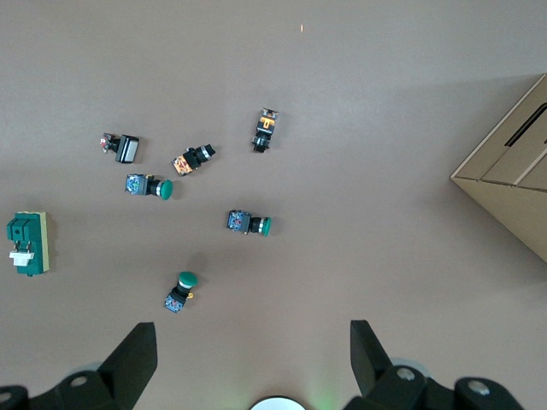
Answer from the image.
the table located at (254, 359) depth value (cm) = 69
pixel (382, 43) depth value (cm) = 58
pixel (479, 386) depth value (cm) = 9
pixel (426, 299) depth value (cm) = 66
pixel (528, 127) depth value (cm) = 52
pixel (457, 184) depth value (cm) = 62
